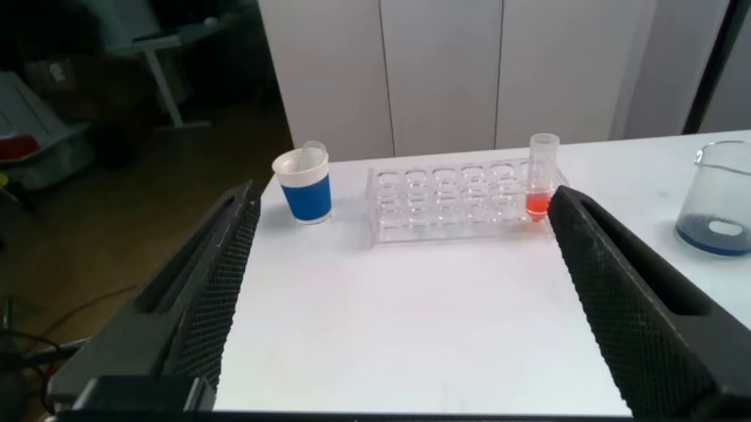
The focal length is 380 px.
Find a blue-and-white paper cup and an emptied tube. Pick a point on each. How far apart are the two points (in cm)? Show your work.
Blue-and-white paper cup: pixel (300, 164), depth ≈ 54.2 cm
Emptied tube: pixel (543, 142), depth ≈ 42.2 cm
Gap in the image plane ≈ 29.3 cm
Depth gap = 54.2 − 42.2 = 12.0 cm
Distance = √(gap in the image plane² + depth gap²) = √(29.3² + 12.0²) = 31.7 cm
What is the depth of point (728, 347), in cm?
6.7
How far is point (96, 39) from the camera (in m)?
3.045
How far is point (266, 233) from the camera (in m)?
0.550
